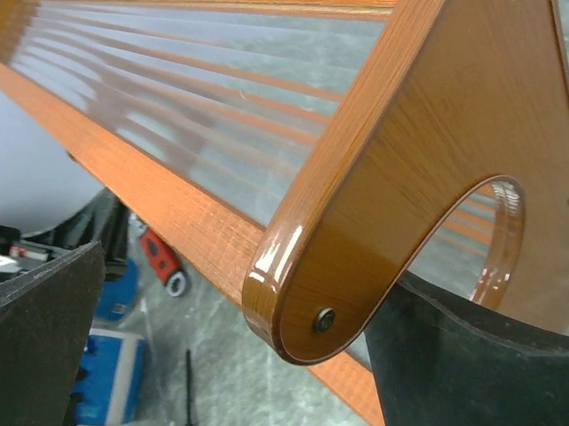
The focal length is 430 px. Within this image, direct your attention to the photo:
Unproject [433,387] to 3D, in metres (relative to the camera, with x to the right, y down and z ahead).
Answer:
(0.030, 0.035, 0.091)

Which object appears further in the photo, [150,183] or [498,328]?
[150,183]

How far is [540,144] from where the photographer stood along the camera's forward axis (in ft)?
0.456

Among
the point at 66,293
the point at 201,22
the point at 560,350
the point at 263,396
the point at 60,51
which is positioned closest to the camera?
the point at 560,350

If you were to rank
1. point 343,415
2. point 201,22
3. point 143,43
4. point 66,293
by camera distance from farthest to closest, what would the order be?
1. point 343,415
2. point 143,43
3. point 201,22
4. point 66,293

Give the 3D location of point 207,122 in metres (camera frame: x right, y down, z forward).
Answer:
(-0.026, -0.030, 0.140)

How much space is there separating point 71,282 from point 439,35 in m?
0.112

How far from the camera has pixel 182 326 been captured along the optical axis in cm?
52.4

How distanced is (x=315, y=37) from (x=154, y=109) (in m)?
0.071

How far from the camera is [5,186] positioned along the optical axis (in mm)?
681

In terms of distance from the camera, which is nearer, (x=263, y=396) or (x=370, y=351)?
(x=370, y=351)

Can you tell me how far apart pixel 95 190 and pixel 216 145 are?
0.713 m

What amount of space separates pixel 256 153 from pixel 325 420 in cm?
33.7

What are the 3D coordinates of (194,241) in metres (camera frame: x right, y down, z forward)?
(-0.025, 0.008, 0.115)

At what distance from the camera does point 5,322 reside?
8.5cm

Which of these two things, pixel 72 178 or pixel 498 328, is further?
pixel 72 178

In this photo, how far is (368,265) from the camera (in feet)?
0.316

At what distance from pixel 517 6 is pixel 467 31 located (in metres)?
0.019

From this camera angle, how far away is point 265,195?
0.111 meters

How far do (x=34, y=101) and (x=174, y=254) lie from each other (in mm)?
351

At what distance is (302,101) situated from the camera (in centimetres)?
11.9

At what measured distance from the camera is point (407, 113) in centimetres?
8.4

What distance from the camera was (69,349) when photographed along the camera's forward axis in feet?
0.385
